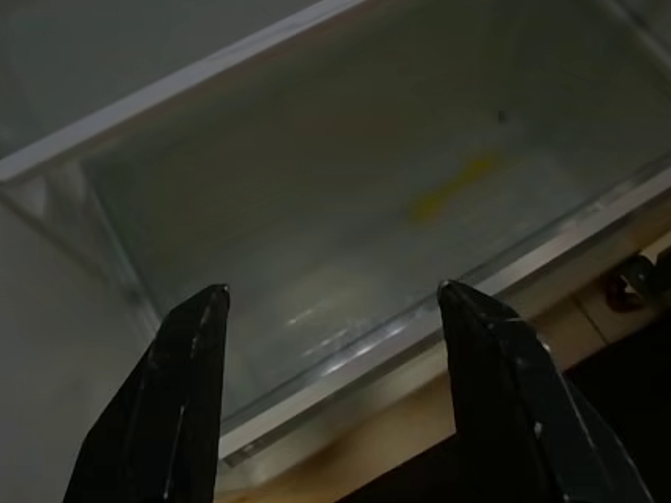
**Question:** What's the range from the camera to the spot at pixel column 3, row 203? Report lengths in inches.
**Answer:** It's roughly 10.5 inches from the lens.

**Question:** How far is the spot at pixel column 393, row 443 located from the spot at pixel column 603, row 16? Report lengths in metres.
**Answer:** I get 0.626 metres.

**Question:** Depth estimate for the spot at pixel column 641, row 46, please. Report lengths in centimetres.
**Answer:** Approximately 51.8 centimetres.

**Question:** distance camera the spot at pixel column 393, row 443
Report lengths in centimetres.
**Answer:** 92.8 centimetres or so.

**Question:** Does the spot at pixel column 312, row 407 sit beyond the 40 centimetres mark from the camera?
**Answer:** yes

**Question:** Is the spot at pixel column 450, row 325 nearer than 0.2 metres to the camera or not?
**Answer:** yes

